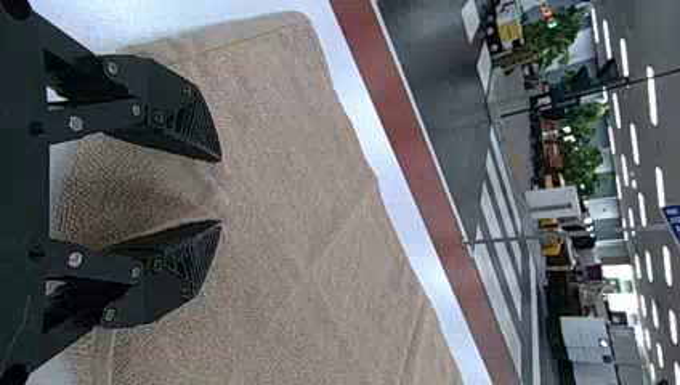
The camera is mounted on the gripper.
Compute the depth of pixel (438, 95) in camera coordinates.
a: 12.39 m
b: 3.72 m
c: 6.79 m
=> b
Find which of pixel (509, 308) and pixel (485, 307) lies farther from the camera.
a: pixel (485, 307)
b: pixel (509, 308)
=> b
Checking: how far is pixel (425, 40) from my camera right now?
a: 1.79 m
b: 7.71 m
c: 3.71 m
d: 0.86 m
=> c
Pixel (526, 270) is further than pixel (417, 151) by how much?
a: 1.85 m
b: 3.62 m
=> b
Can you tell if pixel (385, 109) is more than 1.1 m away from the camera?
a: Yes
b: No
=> a
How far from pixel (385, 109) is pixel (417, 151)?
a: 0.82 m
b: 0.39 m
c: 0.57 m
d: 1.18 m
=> c
